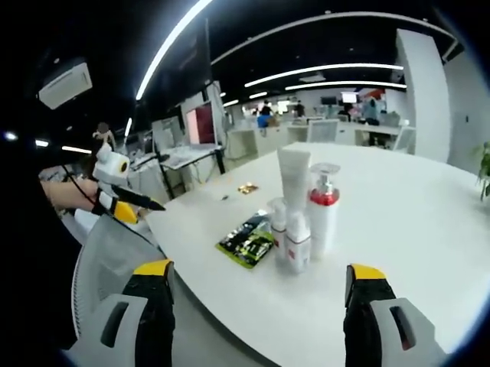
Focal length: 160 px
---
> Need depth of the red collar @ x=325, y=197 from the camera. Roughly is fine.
204 millimeters.
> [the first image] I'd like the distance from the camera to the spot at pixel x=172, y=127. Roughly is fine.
4208 millimeters.
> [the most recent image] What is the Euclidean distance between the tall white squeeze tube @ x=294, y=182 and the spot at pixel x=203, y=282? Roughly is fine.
234 millimeters.
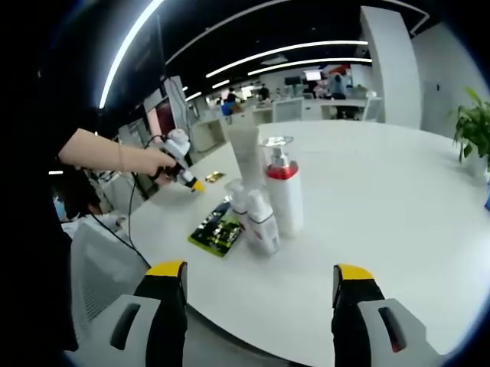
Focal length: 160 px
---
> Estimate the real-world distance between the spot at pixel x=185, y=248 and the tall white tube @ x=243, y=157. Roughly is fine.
223 millimeters.
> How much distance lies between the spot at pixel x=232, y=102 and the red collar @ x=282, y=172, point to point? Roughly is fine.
3121 millimeters.
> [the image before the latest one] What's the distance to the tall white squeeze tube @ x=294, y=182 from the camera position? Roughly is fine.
231 millimeters.
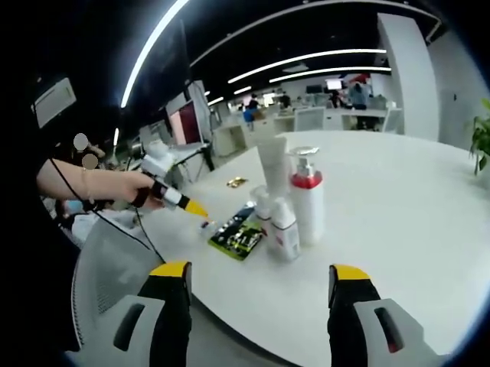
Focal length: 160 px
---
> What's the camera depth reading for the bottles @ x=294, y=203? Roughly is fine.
229 millimeters.
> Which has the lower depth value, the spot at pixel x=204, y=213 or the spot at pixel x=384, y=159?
The spot at pixel x=204, y=213.
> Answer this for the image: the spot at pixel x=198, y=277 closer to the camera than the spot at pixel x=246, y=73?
Yep.
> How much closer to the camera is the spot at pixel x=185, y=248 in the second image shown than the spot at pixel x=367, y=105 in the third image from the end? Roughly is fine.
2755 millimeters.
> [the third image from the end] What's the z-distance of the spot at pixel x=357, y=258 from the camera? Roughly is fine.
229 millimeters.
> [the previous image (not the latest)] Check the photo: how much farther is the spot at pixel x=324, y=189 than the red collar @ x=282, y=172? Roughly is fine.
149 millimeters.
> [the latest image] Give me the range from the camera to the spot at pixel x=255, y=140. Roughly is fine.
2992 millimeters.
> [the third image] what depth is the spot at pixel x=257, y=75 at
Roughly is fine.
4349 millimeters.
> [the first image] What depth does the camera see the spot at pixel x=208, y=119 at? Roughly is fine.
721 millimeters.
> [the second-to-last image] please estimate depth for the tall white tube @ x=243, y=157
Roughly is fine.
227 millimeters.
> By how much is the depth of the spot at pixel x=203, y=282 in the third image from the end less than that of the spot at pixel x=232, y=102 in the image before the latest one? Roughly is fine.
2557 millimeters.
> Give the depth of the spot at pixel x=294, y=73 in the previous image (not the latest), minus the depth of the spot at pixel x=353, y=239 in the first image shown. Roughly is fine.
3764 millimeters.
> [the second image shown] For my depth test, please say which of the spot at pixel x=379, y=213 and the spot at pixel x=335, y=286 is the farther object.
The spot at pixel x=379, y=213.
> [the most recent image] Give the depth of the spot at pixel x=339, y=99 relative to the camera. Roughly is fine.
3216 millimeters.
